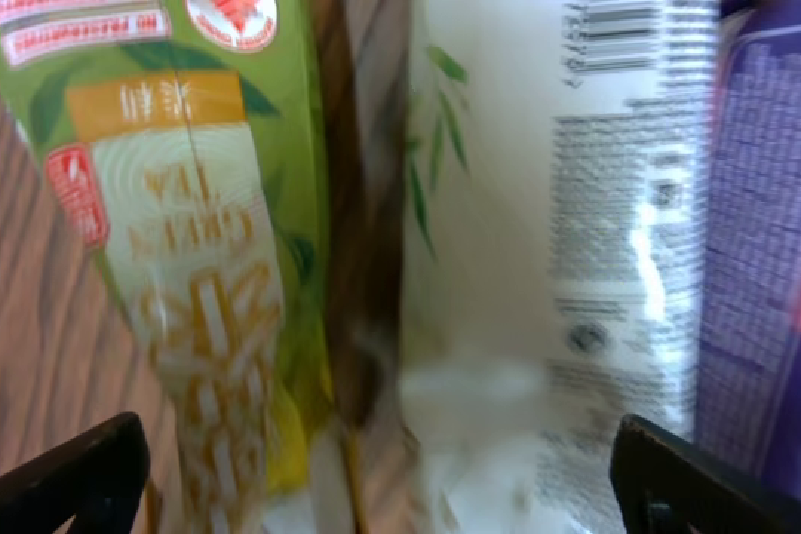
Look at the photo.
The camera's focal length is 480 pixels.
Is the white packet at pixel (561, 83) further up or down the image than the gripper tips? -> In the image, the white packet at pixel (561, 83) appears further up.
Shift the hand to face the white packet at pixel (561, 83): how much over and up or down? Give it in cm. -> 2.9 centimeters right and 6.6 centimeters up, then it's aligned.
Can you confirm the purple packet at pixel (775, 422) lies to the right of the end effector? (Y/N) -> Y.
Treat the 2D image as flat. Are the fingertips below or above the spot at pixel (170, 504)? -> In the 2D image, the fingertips are above the spot at pixel (170, 504).
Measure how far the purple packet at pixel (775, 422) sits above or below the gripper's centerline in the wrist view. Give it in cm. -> Moving 1.1 centimeters up aligns it.
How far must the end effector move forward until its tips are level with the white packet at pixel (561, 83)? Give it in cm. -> The white packet at pixel (561, 83) is 0.9 centimeters ahead.
